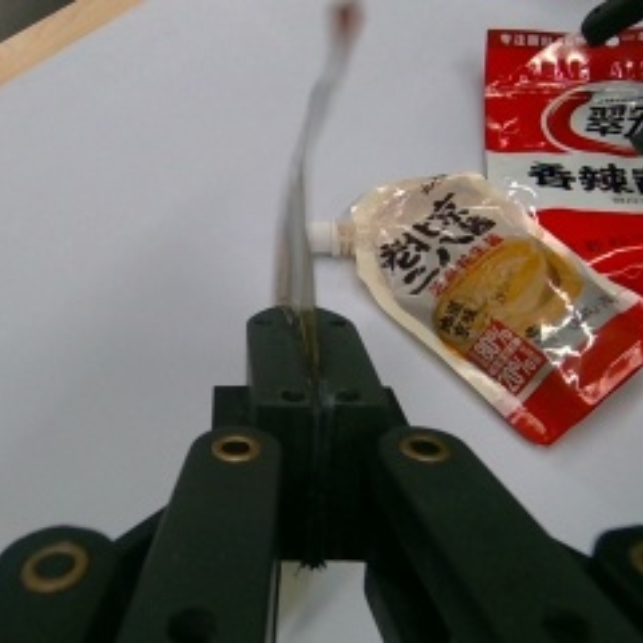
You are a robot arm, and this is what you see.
### Measure longest side of the packet at (545, 333). Use cm.
15.6

### Before I do anything, I need to know how wide the packet at (545, 333) is. Use cm.
8.5

